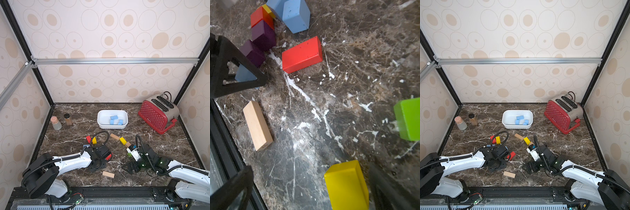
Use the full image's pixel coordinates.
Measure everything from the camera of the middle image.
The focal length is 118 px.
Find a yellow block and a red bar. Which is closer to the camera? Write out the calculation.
Yellow block: at (346, 185), depth: about 10.1 cm
Red bar: at (301, 54), depth: about 16.6 cm
Depths: 10.1 < 16.6
Answer: yellow block
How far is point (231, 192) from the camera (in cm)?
7.1
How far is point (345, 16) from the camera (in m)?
0.163
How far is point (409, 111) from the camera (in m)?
0.091
